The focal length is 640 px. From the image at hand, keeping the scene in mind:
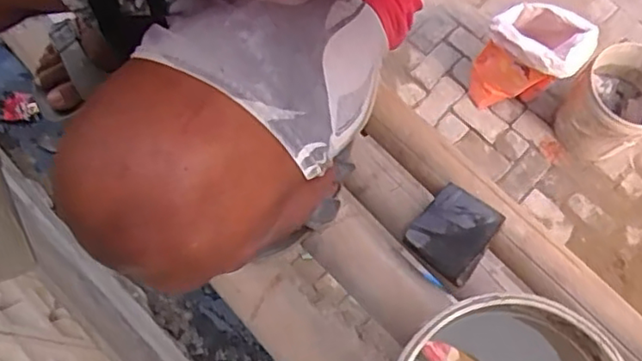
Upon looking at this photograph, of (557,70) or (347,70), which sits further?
(557,70)

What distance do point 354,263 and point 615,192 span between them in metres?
1.820

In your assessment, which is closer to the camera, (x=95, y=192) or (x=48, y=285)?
(x=95, y=192)

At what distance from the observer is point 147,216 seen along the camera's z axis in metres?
0.308

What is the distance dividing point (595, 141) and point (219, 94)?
6.460 feet

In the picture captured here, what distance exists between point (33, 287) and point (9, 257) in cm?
97.7

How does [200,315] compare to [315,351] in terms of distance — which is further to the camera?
[200,315]

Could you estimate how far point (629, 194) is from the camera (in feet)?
7.216

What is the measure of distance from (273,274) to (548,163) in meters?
1.792

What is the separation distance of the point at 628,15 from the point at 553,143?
604 mm

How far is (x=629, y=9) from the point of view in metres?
2.396

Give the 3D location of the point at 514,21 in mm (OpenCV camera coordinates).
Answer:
(625, -516, 2057)

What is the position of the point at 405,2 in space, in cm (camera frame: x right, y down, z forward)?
(7.0, -14.8, 52.9)

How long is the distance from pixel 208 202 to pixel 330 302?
0.393m

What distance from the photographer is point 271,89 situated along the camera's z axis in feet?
1.157

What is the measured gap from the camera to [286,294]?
67.8 centimetres

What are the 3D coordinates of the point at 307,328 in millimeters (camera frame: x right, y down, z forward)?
(-14, 156, 670)

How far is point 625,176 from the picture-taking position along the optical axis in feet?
7.075

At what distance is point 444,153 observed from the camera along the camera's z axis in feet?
2.323

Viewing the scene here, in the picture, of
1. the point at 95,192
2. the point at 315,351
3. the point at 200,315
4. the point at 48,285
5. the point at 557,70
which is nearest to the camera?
the point at 95,192

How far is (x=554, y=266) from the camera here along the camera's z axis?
26.19 inches

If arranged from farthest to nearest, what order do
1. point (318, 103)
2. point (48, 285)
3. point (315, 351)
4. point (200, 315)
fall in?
point (200, 315)
point (48, 285)
point (315, 351)
point (318, 103)

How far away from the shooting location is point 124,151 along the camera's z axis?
0.304 metres
